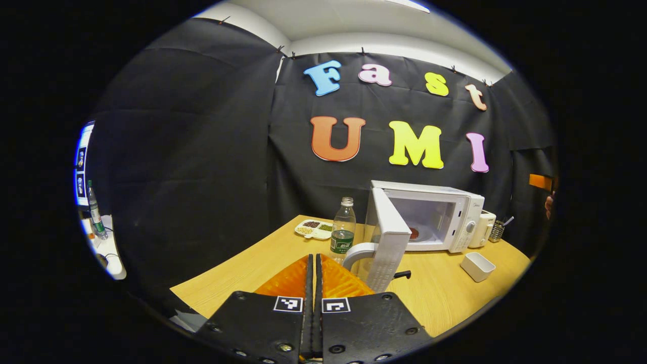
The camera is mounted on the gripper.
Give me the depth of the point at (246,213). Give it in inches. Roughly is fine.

31 inches.

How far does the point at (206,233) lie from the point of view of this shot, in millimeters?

627 millimeters.

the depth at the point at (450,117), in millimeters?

677 millimeters.

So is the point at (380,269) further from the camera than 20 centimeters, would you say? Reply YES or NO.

NO.

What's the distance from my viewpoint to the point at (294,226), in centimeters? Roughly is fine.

68 centimeters.

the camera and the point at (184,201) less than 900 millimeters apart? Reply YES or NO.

YES.

